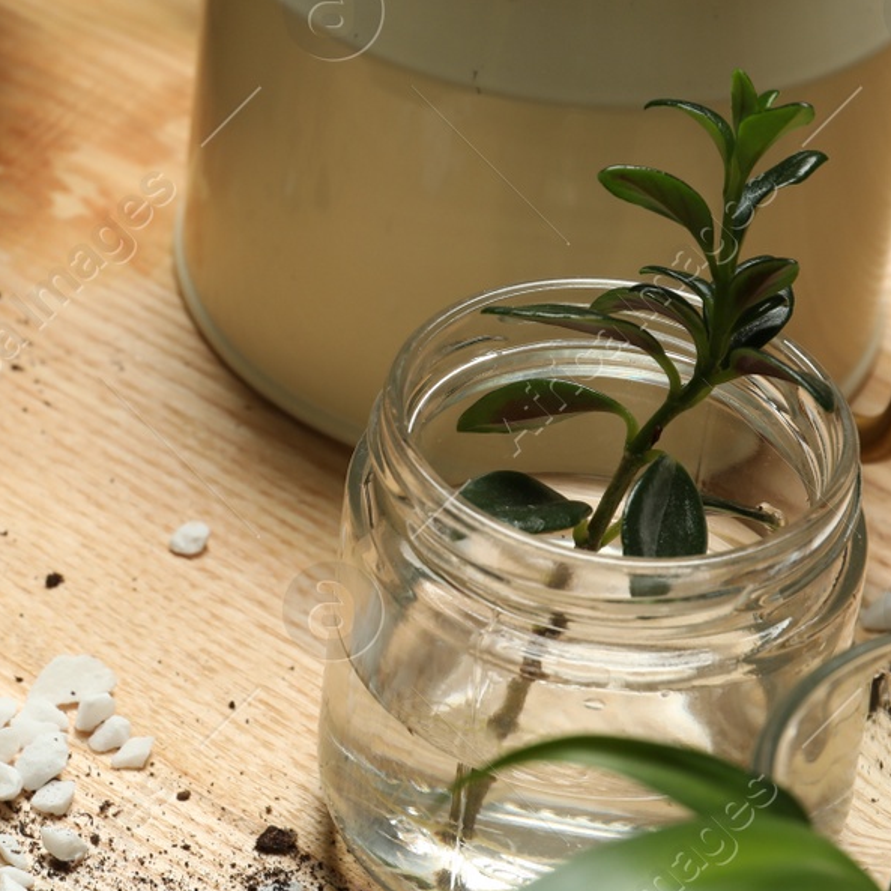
Q: What is the true 3D distance from the plant cutting with roots at pixel 694,308 to point 176,621?
[A] 96 mm
[B] 177 mm
[C] 329 mm
A: A
Q: Give the 3D distance separating point 359,305 and point 818,218.
[A] 122 mm
[B] 65 mm
[C] 35 mm
[D] 228 mm
A: B
Q: For this image, determine the depth of the plant cutting with roots at pixel 694,308.
[A] 449 mm
[B] 986 mm
A: A
Q: How far is point 510,126 from where the picture was taken?
[A] 487 mm
[B] 892 mm
A: A
Q: What depth would a depth sensor at the camera report for point 176,621?
[A] 812 mm
[B] 316 mm
[C] 507 mm
[D] 197 mm
A: C
